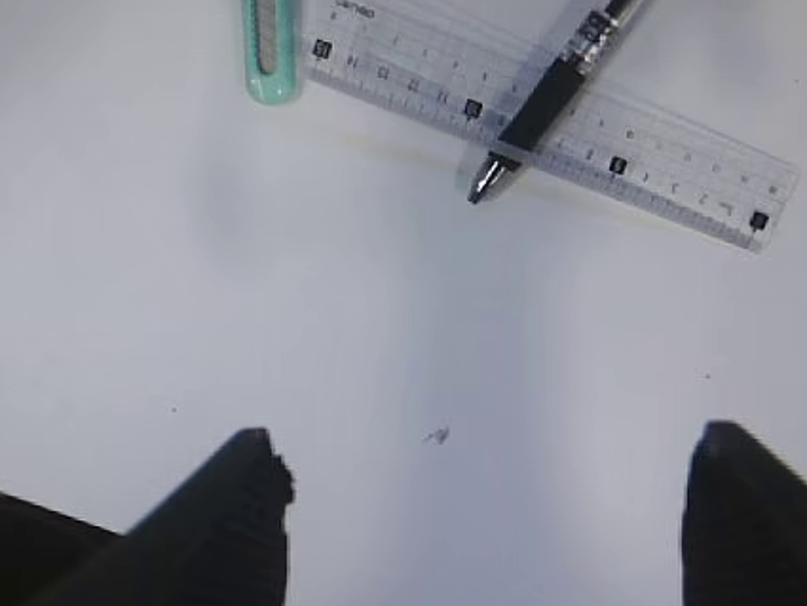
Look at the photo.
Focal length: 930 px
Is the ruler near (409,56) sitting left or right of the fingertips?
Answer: Left for the ruler near (409,56).
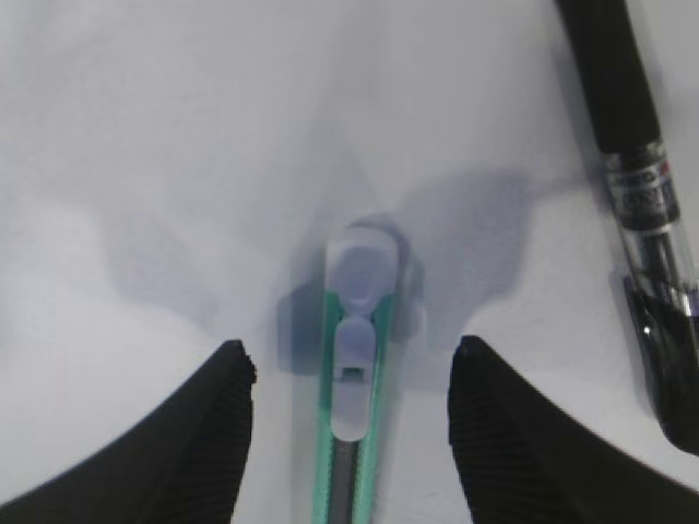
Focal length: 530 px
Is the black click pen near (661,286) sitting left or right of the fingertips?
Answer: Right for the black click pen near (661,286).
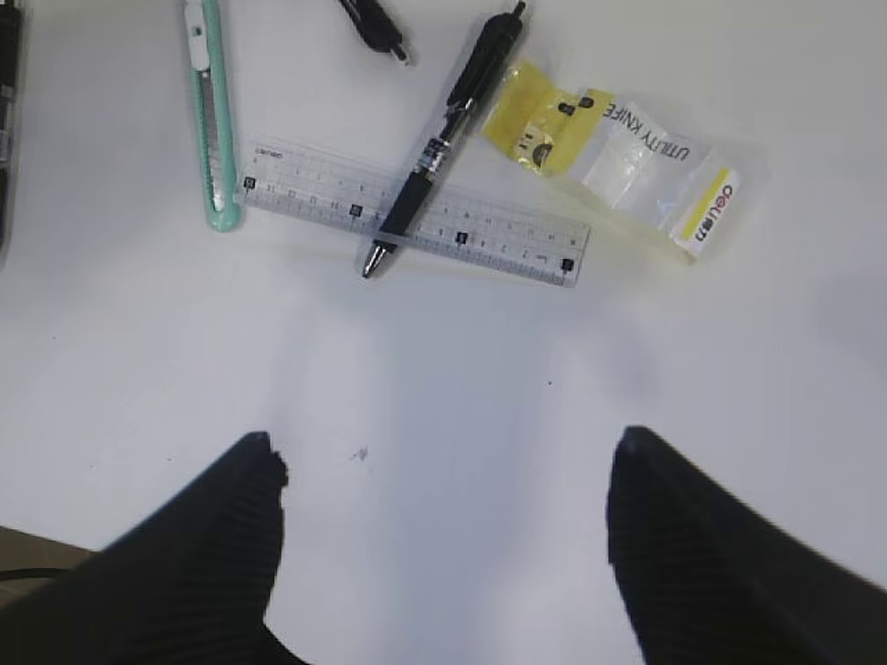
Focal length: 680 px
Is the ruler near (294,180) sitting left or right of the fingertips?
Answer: Left for the ruler near (294,180).
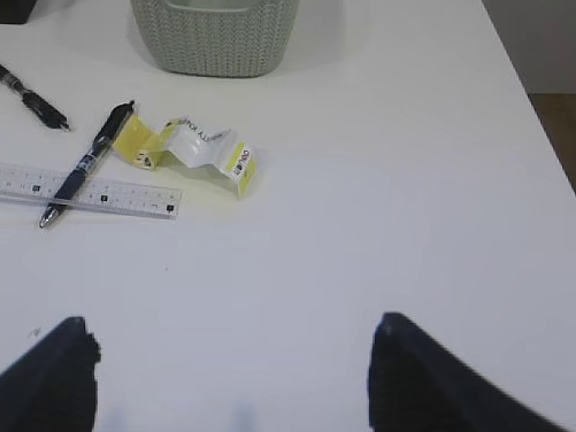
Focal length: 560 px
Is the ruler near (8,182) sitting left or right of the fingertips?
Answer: Left for the ruler near (8,182).
